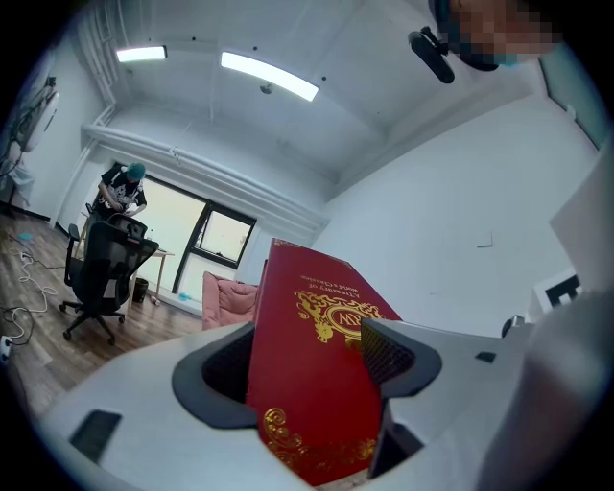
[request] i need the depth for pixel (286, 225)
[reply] Its depth is about 2.51 metres.
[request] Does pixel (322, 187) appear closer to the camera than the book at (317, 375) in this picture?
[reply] No
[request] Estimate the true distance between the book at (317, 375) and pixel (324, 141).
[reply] Looks like 2.88 metres.
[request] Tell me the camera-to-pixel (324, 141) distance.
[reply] 2.19 metres, roughly.
